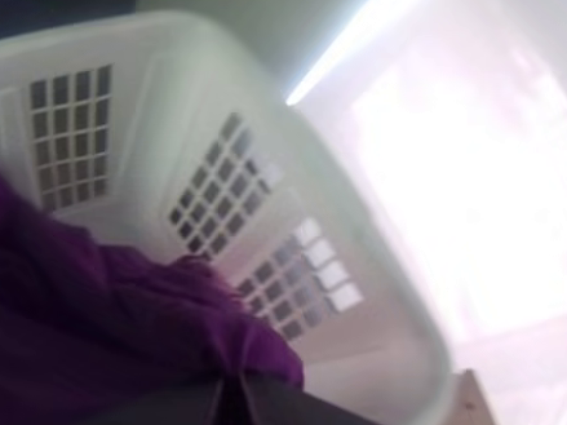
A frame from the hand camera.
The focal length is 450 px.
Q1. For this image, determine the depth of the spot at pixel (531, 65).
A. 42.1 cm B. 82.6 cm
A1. A

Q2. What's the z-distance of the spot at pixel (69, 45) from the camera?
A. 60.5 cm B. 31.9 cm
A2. B

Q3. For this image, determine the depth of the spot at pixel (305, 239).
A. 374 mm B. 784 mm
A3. A

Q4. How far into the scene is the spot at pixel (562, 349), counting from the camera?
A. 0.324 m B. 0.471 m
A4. B

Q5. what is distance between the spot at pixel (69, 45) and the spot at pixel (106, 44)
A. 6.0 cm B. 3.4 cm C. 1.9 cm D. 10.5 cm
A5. B

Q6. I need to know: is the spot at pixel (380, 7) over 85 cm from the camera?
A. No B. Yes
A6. A

